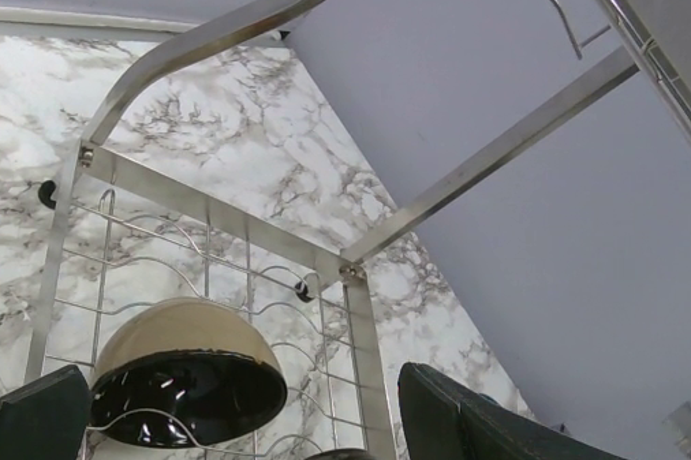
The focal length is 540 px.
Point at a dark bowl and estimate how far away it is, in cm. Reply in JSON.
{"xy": [228, 389], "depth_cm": 32.9}
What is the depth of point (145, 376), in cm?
31.3
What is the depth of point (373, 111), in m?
0.813
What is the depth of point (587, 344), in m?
0.750
